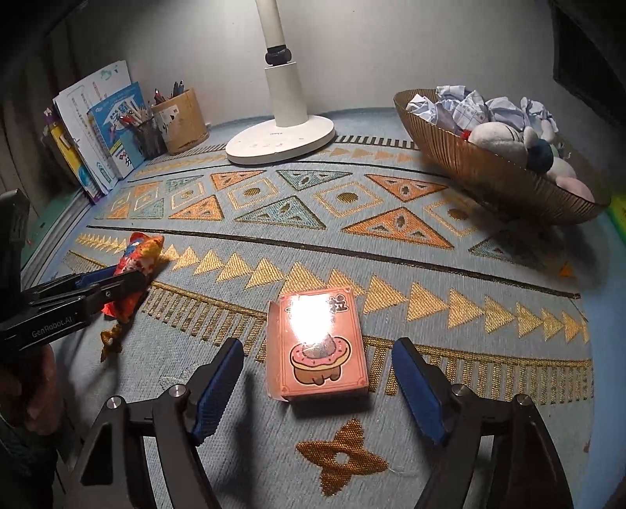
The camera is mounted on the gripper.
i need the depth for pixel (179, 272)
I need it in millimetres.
around 180 mm
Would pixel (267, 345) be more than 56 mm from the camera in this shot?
yep
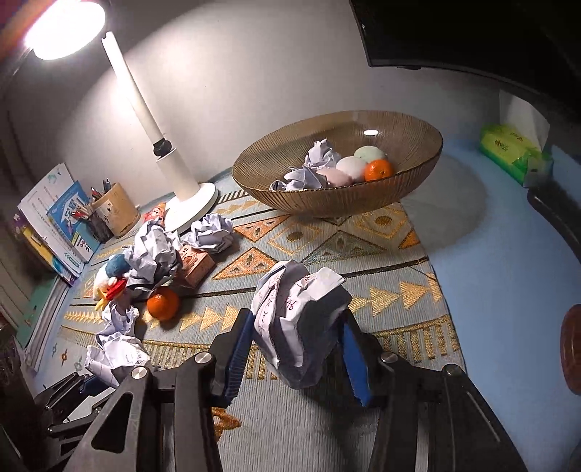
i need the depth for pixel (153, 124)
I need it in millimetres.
around 282 mm
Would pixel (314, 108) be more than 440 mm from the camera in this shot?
nope
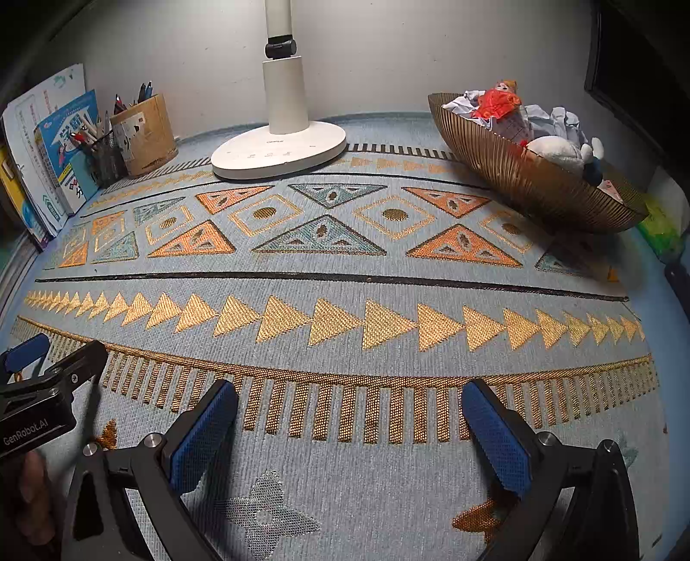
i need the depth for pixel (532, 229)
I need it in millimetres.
around 185 mm
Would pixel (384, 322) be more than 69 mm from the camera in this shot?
yep
